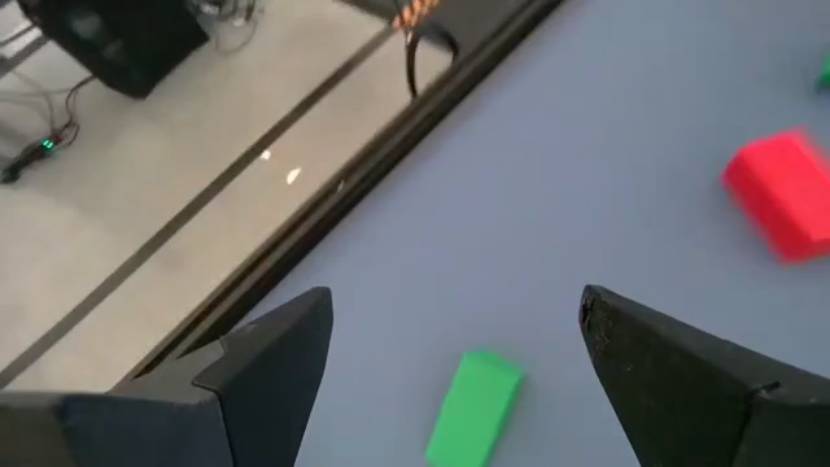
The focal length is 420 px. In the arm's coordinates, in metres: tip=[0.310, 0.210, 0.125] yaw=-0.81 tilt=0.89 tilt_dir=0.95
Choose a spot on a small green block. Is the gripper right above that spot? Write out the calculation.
Small green block: at (474, 407)
Where the gripper would land: (493, 391)
Gap right in the image ≈ -0.010 m
Gap up in the image ≈ -0.008 m
Image right, in the arm's axes = (cos(yaw), sin(yaw)) = (cos(-0.81), sin(-0.81)) = (0.689, -0.724)
Image up, in the arm's axes = (-sin(yaw), cos(yaw)) = (0.724, 0.689)
Move = gap right * image right + gap up * image up = -0.010 * (0.689, -0.724) + (-0.008) * (0.724, 0.689) = (-0.013, 0.002) m
Goal = tip + move = (0.310, 0.210) + (-0.013, 0.002) = (0.297, 0.212) m
Distance to move = sqrt((-0.013)^2 + 0.002^2) = 0.013 m
Lined up (within 0.02 m)? 0.013 < 0.02, so yes
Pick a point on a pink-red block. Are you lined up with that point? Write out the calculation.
Pink-red block: at (785, 193)
Where the gripper would land: (493, 391)
Gap right in the image ≈ 0.155 m
Gap up in the image ≈ 0.084 m
Image right, in the arm's axes = (cos(yaw), sin(yaw)) = (cos(-0.81), sin(-0.81)) = (0.689, -0.724)
Image up, in the arm's axes = (-sin(yaw), cos(yaw)) = (0.724, 0.689)
Move = gap right * image right + gap up * image up = 0.155 * (0.689, -0.724) + 0.084 * (0.724, 0.689) = (0.168, -0.054) m
Goal = tip + move = (0.310, 0.210) + (0.168, -0.054) = (0.478, 0.156) m
Distance to move = sqrt(0.168^2 + (-0.054)^2) = 0.176 m
Lined up (within 0.02 m)? 0.176 >= 0.02, so no
